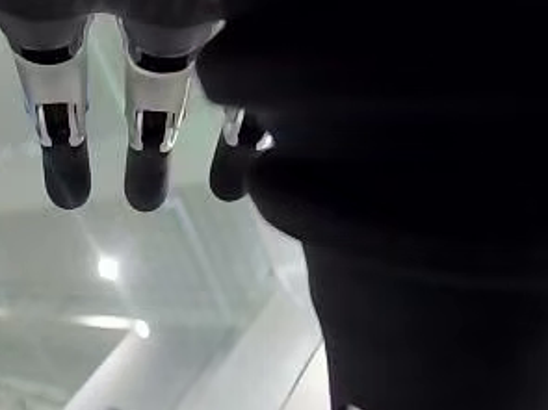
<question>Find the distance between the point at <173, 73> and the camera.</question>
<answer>0.146m</answer>
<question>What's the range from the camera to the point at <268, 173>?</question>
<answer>0.066m</answer>
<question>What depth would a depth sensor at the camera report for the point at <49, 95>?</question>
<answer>0.150m</answer>
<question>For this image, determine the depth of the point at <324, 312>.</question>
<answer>0.067m</answer>
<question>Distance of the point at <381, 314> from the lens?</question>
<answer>0.060m</answer>
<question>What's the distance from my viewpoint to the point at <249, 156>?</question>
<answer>0.192m</answer>
